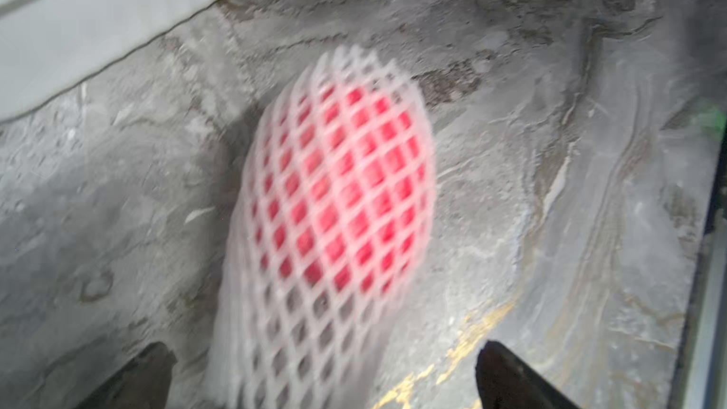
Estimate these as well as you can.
- Suppose you drive the end effector forward by 2 centimeters. Would you still come up short of the red apple near (348, 190)?
- Yes
- Looking at the gripper, is the white tub near (51, 46) off to its left or its right?
- Left
- The white tub near (51, 46): still ahead of the fingertips after they advance 19 centimeters in the direction they face?
- No
